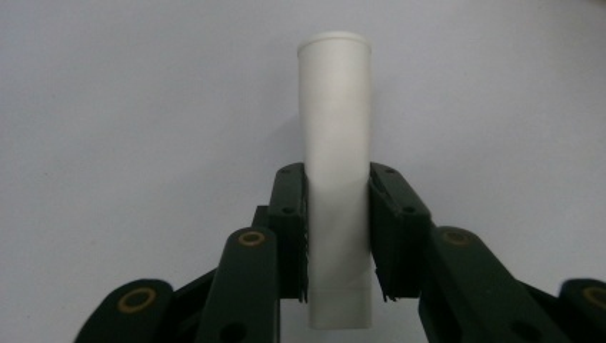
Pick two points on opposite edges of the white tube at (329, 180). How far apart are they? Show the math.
Real size ≈ 1.5 cm
Edge pixels: (308, 181), (368, 179)
Size in pixels = √((368 − 308)² + (181 − 179)²) = 60 px
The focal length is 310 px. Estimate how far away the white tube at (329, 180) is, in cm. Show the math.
Depth = focal length × real size / size in pixels = 310 × 1.5 / 60 = 7.8 cm
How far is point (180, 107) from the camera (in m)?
0.141
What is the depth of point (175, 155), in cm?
13.7
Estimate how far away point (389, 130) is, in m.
0.141
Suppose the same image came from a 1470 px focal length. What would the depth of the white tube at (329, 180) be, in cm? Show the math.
Depth = focal length × real size / size in pixels = 1470 × 1.5 / 60 = 36.8 cm
